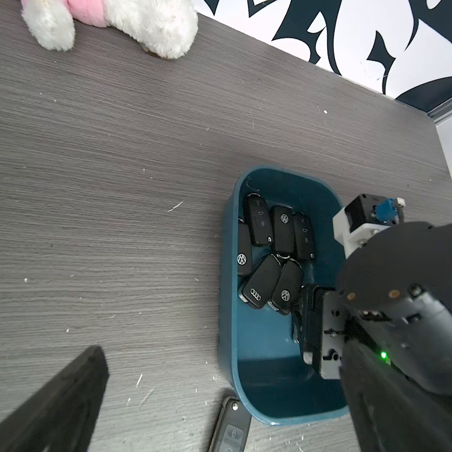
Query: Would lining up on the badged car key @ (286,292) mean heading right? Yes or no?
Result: yes
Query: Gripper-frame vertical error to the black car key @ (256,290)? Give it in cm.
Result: down: 11.6 centimeters
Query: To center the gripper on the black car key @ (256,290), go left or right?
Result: right
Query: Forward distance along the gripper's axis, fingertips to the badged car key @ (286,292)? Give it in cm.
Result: approx. 18.0 centimeters
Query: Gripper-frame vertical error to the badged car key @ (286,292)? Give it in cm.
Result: down: 13.1 centimeters
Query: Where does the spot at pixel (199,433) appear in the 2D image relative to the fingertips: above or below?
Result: below
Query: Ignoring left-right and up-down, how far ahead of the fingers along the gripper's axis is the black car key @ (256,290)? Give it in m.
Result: approx. 0.166 meters
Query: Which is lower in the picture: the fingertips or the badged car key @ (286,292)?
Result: the fingertips
